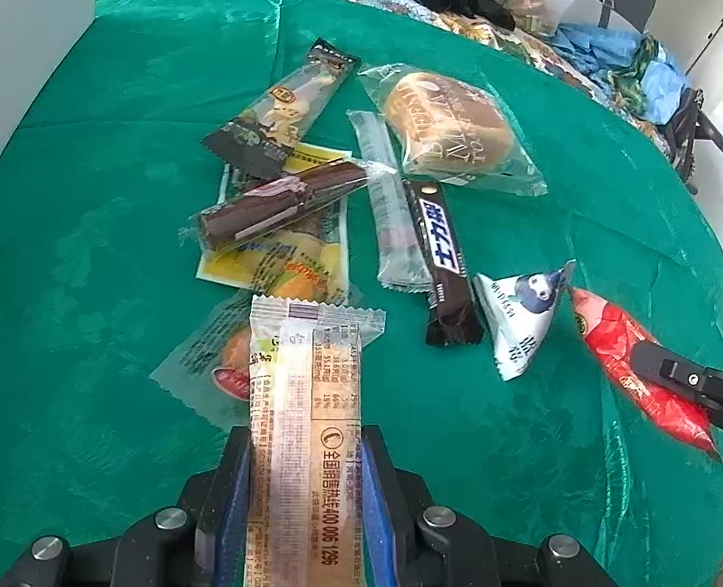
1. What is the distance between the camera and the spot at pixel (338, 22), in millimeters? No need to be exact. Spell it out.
Three hundred ninety-six millimetres
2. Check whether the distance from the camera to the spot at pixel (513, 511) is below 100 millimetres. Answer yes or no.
No
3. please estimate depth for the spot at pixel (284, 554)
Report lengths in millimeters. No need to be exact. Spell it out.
Ninety-two millimetres
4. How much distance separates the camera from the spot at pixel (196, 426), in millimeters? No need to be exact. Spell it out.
One hundred forty-seven millimetres
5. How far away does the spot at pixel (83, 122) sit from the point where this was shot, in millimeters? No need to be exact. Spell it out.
Two hundred thirteen millimetres
